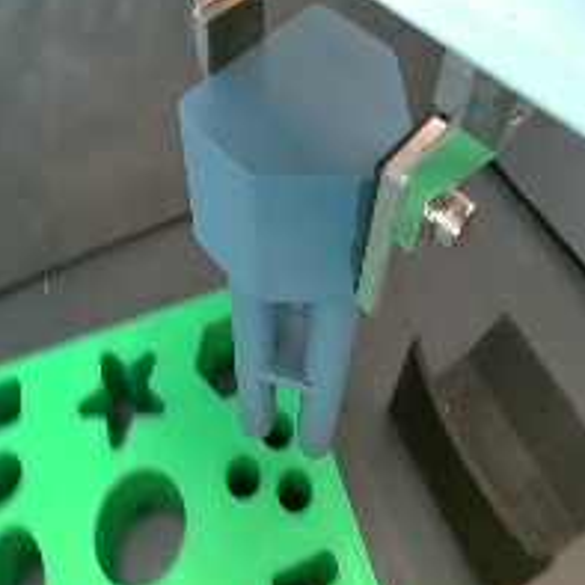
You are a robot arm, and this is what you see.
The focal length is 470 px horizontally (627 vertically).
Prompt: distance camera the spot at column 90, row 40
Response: Relative to the camera, the spot at column 90, row 40 sits at a depth of 15.5 inches.

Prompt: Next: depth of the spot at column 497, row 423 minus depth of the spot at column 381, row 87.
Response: From the camera, the spot at column 497, row 423 is more distant than the spot at column 381, row 87 by 8.3 inches.

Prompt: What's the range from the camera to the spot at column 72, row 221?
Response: The depth of the spot at column 72, row 221 is 16.0 inches.

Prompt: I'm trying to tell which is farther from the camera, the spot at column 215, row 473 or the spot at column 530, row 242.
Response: In terms of distance to the camera, between the spot at column 215, row 473 and the spot at column 530, row 242 the larger belongs to the spot at column 530, row 242.

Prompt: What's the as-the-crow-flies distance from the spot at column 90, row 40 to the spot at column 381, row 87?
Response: Between the spot at column 90, row 40 and the spot at column 381, row 87, the distance is 13.4 inches.

